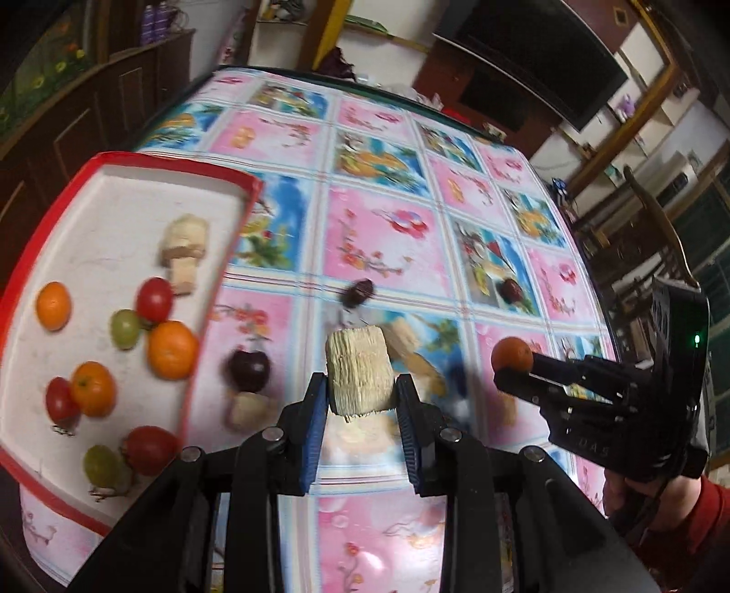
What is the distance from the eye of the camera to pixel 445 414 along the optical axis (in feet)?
0.672

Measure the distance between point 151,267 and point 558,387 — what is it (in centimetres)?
30.4

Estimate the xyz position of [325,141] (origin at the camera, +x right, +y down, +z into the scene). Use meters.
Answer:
(-0.048, -0.219, 0.319)

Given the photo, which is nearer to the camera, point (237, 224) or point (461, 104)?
point (237, 224)

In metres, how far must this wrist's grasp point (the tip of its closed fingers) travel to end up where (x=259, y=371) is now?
0.066

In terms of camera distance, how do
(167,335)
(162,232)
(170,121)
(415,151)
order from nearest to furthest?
(167,335) < (162,232) < (170,121) < (415,151)

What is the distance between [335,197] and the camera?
0.891 feet

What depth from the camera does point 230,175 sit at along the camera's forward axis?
209 millimetres

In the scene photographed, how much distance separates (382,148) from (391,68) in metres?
1.273

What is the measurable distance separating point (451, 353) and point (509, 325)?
0.313 feet

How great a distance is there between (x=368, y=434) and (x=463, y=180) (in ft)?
1.265

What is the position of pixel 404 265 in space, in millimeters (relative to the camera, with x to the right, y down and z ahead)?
(39, -41, 259)

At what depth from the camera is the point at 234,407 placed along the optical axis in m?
0.141

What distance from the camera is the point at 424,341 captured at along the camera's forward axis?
229 millimetres

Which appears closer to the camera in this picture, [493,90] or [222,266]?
[222,266]

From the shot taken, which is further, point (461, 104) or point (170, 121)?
point (461, 104)

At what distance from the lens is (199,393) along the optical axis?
154 mm

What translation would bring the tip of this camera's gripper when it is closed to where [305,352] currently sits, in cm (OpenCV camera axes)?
(-4.0, -0.4, 6.1)

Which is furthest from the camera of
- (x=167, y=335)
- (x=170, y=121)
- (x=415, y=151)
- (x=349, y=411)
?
(x=415, y=151)

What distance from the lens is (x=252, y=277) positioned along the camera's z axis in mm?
204

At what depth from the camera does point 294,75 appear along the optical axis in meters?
0.414

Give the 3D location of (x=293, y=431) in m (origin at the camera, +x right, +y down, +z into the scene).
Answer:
(-0.020, 0.036, 0.076)

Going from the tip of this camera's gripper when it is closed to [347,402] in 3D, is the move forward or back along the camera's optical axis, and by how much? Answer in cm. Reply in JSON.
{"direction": "back", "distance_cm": 2.8}

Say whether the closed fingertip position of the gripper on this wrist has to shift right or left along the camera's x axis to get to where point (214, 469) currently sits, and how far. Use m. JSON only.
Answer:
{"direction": "left", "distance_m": 0.040}

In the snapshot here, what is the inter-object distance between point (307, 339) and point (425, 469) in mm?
145

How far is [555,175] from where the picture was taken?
1.663 m

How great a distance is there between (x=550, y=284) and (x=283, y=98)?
50.5 cm
